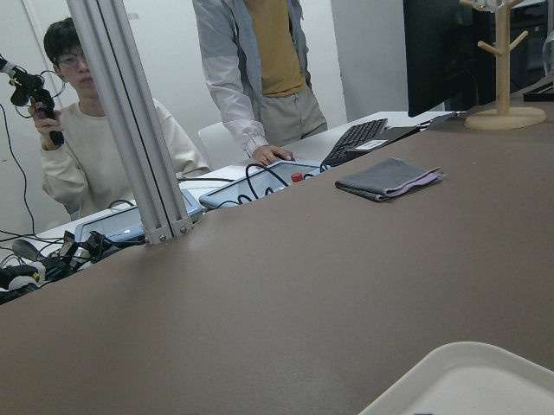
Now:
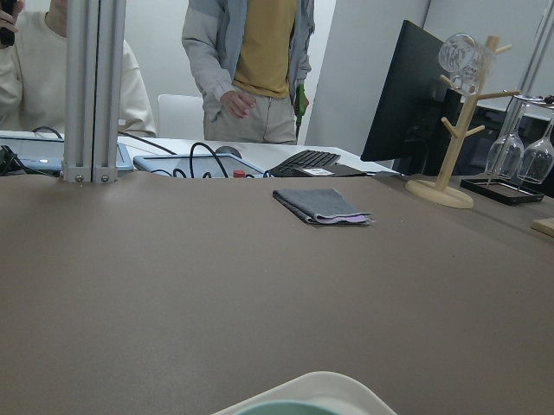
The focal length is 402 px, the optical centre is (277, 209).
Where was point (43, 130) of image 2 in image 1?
[116, 204]
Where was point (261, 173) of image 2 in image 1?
[317, 167]
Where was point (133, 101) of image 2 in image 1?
[178, 146]
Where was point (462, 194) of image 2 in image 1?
[529, 109]
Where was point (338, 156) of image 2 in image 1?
[386, 120]
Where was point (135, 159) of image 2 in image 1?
[201, 199]
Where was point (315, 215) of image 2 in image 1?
[384, 191]
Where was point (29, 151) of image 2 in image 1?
[112, 227]
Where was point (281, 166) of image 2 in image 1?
[333, 152]
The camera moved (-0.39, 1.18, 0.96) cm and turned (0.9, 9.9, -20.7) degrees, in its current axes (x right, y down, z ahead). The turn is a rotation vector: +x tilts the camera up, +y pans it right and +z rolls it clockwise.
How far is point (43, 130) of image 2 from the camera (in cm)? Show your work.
Match in image 1: (116, 204)
Lens distortion: small
With the camera's turn undone = (116, 204) rotated by (-0.9, -9.9, 20.7) degrees = (43, 135)
Disparity in y = 135 - 130 = 5 px, too small to triangulate
Depth ≈ 114.6 cm
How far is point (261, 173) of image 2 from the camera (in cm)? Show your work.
Match in image 1: (317, 167)
Lens distortion: small
With the camera's turn undone = (317, 167) rotated by (-0.9, -9.9, 20.7) degrees = (260, 178)
Disparity in y = 178 - 173 = 5 px, too small to triangulate
Depth ≈ 105.8 cm
